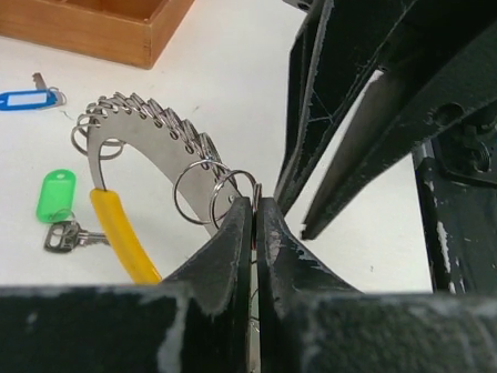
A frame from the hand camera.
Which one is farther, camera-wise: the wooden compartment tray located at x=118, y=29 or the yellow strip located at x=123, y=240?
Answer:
wooden compartment tray
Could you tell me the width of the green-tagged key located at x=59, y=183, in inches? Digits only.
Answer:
0.9
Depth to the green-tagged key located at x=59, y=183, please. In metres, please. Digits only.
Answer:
0.309
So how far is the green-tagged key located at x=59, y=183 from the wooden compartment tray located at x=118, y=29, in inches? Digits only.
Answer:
6.5
